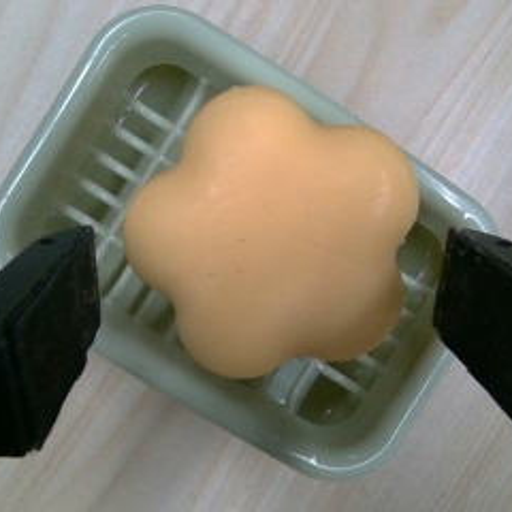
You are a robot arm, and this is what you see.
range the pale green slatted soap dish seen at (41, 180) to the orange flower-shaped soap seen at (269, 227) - 65 millimetres
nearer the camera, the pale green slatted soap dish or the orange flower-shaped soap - The orange flower-shaped soap
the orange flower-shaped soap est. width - 53 millimetres
